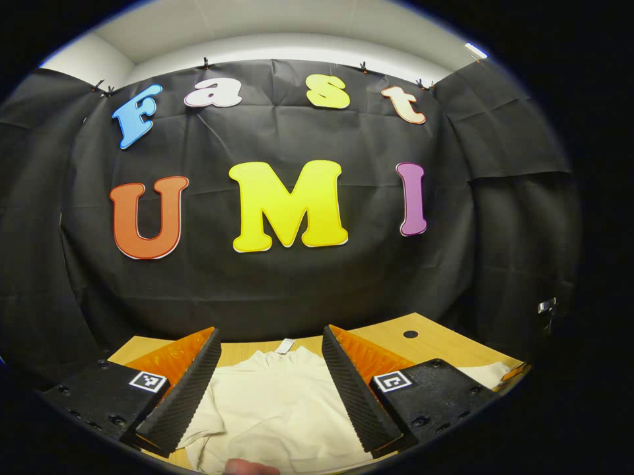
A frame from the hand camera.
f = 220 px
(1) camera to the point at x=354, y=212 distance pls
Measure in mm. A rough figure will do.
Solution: 646 mm
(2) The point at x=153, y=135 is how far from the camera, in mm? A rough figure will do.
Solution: 481 mm
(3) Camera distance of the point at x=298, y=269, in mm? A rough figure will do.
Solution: 598 mm
